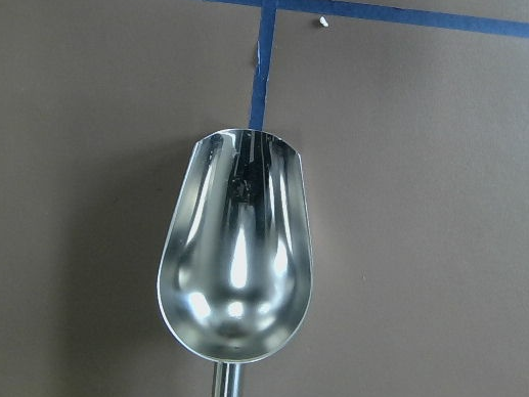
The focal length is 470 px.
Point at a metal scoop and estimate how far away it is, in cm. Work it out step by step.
Position in the image: (234, 247)
Edges: (160, 268), (311, 268)
Size in pixels = 311 - 160 = 151 px
True size ~ 9.8 cm
Depth = focal length * true size / size in pixels = 470 * 9.8 / 151 = 30.5 cm
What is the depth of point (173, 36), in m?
0.33
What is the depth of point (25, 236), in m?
0.34
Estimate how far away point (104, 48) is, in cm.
32.7
